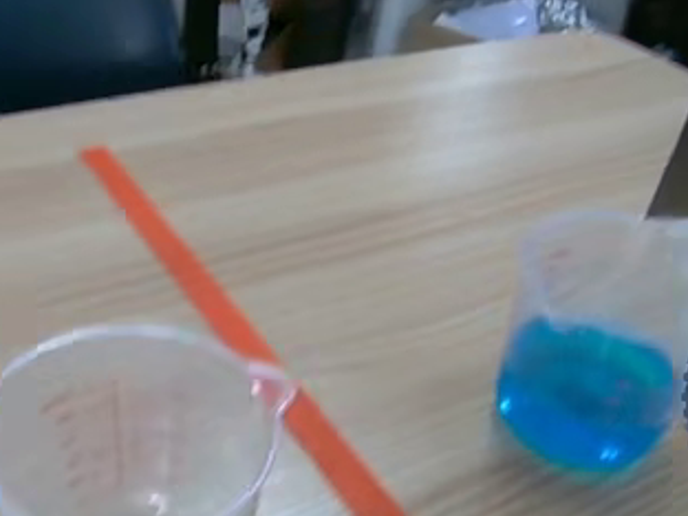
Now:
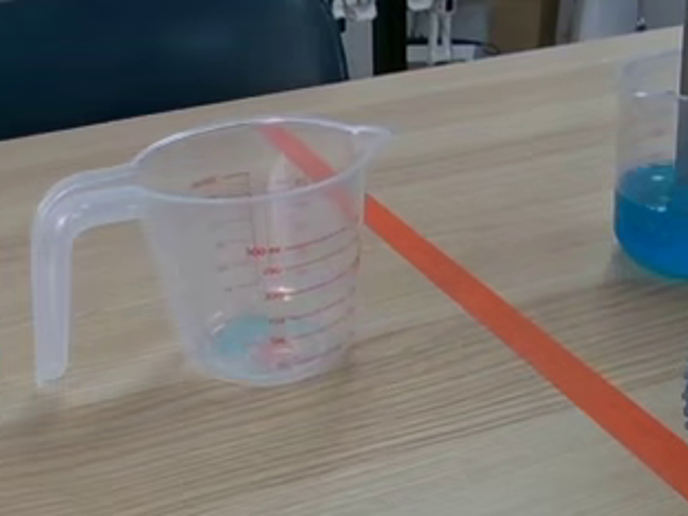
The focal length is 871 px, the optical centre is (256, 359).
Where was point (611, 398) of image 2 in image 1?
out of view
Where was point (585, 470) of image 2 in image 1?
out of view
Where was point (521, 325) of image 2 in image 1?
out of view
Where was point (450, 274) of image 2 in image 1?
[330, 446]
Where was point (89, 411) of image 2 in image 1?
out of view
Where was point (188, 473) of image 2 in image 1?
out of view
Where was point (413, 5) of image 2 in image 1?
out of view
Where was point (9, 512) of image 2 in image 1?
out of view
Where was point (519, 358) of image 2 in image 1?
out of view
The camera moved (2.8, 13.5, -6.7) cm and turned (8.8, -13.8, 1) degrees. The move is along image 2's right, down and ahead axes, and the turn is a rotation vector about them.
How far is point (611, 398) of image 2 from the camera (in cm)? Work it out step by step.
Match in image 1: out of view, so can't triangulate
Depth by eye ≈ 32.2 cm
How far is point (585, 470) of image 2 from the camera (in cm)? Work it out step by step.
Match in image 1: out of view, so can't triangulate
Depth by eye ≈ 28.9 cm
